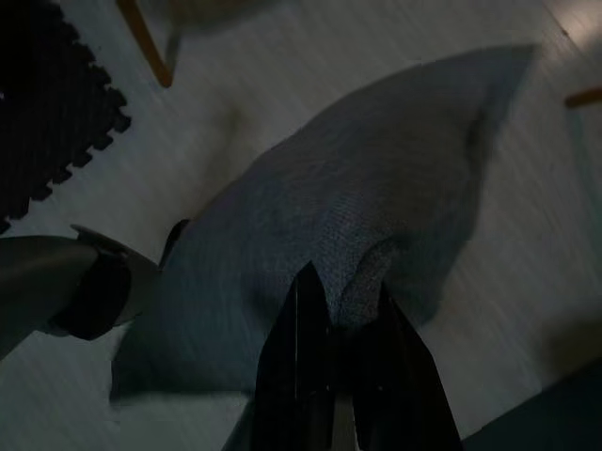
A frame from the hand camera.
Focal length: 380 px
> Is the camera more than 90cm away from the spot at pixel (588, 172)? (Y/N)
N.
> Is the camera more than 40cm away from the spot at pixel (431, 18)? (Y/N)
Y.
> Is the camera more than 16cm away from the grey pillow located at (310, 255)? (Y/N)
N.
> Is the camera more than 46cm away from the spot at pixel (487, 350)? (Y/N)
Y.
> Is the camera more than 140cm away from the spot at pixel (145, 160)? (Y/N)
N.
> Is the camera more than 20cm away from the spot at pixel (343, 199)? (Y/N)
N.
